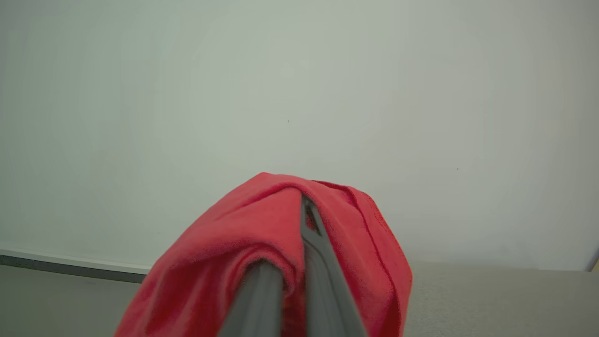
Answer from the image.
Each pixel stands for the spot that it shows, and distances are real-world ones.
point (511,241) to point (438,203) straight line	0.387 meters
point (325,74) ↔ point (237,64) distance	0.230 meters
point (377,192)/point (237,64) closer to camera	point (237,64)
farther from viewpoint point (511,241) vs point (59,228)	point (511,241)
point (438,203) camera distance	0.750 meters
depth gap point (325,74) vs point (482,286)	0.168 meters
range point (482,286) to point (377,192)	0.355 meters
